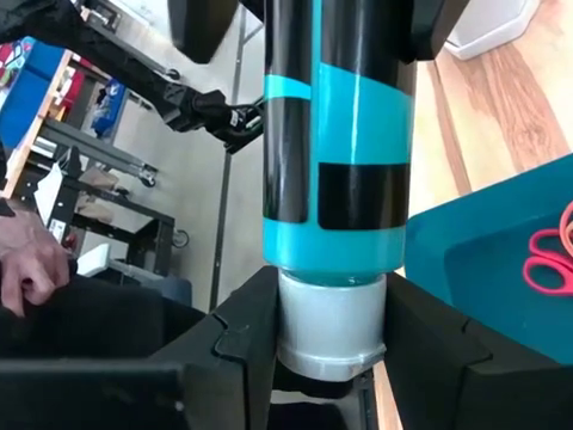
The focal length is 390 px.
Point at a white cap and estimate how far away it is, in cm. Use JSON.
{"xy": [332, 315], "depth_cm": 8.5}
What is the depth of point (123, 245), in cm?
275.0
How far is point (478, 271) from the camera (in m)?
0.366
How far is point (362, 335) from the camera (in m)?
0.087
